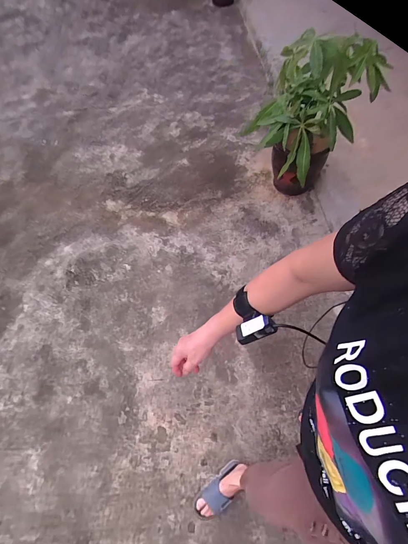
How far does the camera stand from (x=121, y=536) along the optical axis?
118.1cm

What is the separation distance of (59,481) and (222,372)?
0.812m

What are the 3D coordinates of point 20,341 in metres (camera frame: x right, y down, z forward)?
(-0.937, 0.355, 1.570)

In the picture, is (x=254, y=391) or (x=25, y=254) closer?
(x=254, y=391)

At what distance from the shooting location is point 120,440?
4.380 ft

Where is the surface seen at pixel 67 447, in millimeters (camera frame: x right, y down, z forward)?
(-588, 758, 1328)

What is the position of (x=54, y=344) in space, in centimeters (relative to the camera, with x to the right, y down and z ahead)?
(-75.8, 37.0, 156.2)

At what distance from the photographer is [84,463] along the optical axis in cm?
130.2

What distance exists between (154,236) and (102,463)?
1.190m

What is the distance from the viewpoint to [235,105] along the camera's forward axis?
2.514m

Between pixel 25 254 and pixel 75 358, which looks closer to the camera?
pixel 75 358

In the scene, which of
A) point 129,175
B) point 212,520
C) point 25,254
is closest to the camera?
point 212,520

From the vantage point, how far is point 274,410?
1377 millimetres

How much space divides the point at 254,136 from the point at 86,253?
148.4cm

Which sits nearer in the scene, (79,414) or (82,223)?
(79,414)

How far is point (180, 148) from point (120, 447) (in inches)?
76.35

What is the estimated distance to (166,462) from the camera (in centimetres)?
129.0

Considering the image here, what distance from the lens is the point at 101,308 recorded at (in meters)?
1.653

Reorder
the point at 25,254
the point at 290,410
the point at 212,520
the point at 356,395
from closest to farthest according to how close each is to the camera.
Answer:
the point at 356,395 → the point at 212,520 → the point at 290,410 → the point at 25,254

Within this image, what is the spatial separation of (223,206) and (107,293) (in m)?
0.908

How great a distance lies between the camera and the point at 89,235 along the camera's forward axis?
6.265ft

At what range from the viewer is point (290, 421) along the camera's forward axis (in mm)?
1353

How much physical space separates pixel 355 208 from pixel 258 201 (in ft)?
1.954
